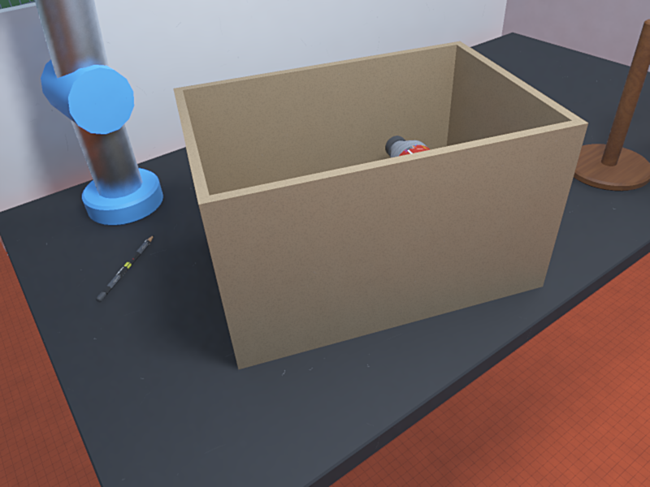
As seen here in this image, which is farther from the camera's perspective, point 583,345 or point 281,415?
point 583,345

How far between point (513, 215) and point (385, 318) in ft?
0.587

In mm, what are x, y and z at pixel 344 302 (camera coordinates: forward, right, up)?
(577, 20, -63)

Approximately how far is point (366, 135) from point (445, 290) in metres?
0.261

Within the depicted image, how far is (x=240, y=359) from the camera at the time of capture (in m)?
0.583

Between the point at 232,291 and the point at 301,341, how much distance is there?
0.372ft

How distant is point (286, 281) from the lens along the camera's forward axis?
0.535 meters

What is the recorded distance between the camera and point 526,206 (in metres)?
0.573

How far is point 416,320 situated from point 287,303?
0.168 metres

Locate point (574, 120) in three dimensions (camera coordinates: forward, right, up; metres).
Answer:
(0.534, 0.246, 0.121)

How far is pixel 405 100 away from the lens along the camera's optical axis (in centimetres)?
74.1

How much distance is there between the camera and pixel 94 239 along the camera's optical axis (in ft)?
2.586

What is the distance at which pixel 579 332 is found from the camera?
5.738 feet

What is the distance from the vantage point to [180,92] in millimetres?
639

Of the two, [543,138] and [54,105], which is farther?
[54,105]

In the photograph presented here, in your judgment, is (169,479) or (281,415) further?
(281,415)

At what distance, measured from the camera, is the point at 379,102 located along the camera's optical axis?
0.731 m
